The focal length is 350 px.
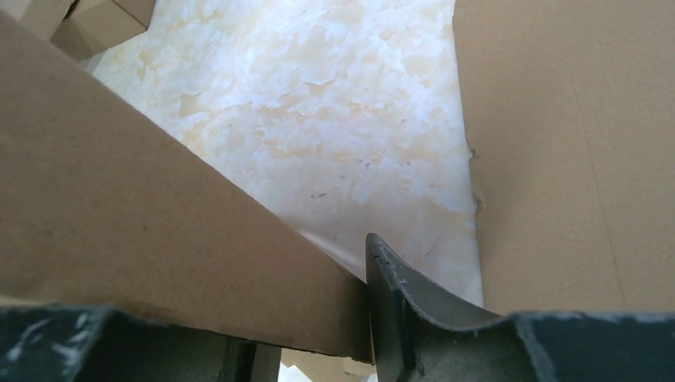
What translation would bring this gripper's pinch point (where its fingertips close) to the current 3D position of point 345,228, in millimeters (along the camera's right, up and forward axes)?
(9, -3, 82)

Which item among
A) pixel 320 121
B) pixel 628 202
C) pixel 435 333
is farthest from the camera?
pixel 320 121

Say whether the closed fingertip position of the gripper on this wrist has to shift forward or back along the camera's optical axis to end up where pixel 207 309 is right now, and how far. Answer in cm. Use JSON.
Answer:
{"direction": "back", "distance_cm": 9.2}

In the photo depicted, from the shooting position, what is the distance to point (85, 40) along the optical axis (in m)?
0.447

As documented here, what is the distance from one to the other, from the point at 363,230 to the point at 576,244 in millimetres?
116

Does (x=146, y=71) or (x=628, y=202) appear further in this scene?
(x=146, y=71)

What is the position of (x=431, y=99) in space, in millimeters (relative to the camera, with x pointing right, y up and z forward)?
(63, 63, 232)

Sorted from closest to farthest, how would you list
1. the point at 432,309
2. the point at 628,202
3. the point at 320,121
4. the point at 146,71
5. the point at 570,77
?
the point at 432,309 → the point at 628,202 → the point at 570,77 → the point at 320,121 → the point at 146,71

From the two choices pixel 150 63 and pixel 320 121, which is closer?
pixel 320 121

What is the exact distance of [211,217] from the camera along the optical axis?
0.064m

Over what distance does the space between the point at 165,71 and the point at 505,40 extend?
0.342 metres

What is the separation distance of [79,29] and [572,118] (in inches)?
21.27

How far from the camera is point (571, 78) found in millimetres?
196

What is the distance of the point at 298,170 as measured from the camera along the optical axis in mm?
261

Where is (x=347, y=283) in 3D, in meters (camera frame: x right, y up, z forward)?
(0.003, -0.032, 0.123)

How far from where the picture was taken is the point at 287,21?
31.9cm

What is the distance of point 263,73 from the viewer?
311 millimetres

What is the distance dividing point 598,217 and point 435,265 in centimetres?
8.5

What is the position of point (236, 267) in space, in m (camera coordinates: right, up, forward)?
(-0.020, -0.015, 0.067)

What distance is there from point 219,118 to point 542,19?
0.864 ft

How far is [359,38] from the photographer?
10.84 inches

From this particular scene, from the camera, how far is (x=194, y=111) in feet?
1.105

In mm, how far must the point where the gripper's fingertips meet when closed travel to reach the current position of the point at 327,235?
86

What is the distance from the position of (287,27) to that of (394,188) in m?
0.194

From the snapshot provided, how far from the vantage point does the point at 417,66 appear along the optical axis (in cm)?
24.4

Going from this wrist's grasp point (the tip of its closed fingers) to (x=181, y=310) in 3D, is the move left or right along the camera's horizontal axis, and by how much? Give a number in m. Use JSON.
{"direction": "left", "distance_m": 0.020}

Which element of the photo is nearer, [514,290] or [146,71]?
[514,290]
